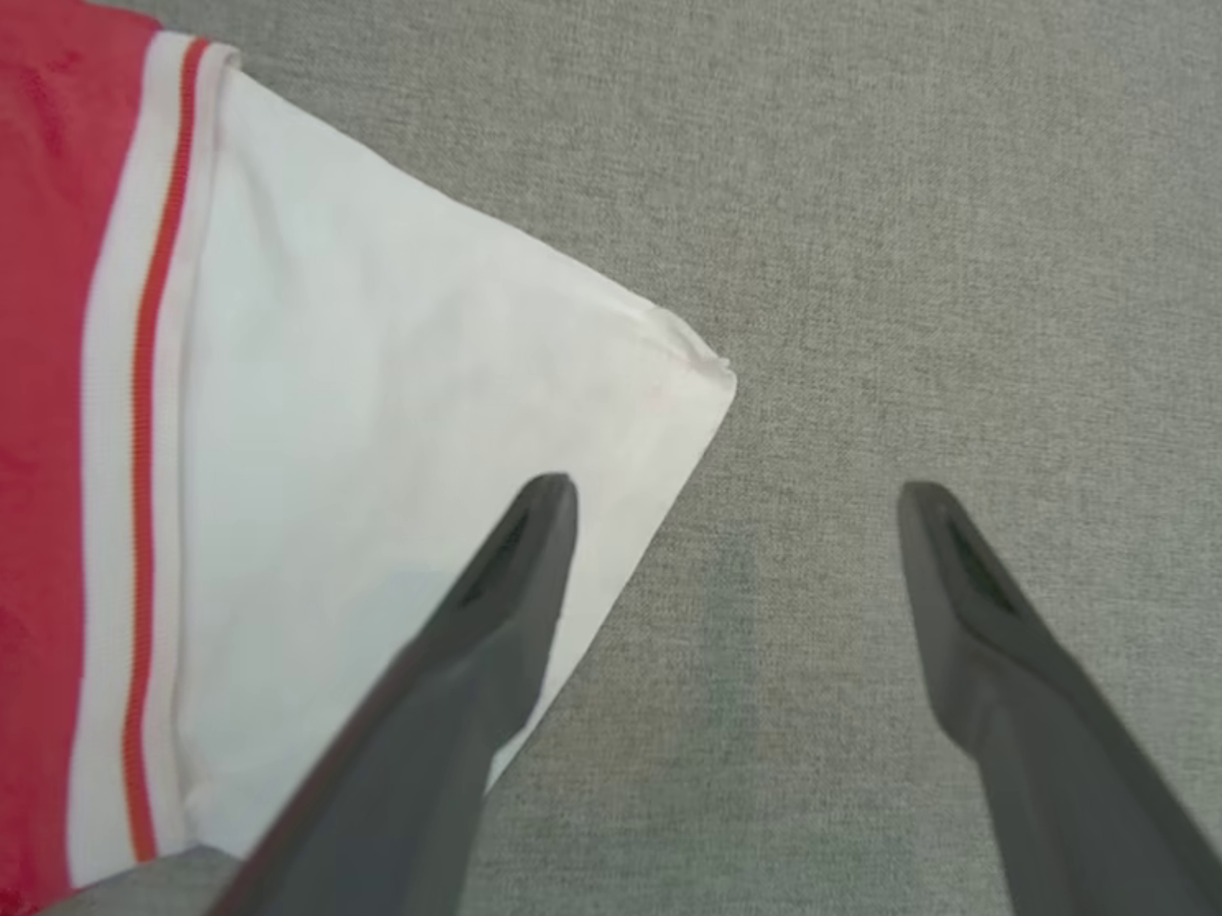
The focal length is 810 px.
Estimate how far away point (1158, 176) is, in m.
0.224
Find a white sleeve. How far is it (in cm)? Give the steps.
Location: (421, 364)
Edge pixels: (181, 771), (491, 219)
Apparent size = √((491 − 181)² + (771 − 219)²) = 633 px
Physical size ≈ 12.1 cm
Depth = focal length × physical size ÷ apparent size = 810 × 12.1 ÷ 633 = 15.5 cm
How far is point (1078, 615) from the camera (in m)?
0.197
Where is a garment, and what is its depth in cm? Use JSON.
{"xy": [86, 339], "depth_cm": 14.5}
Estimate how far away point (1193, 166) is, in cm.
22.8
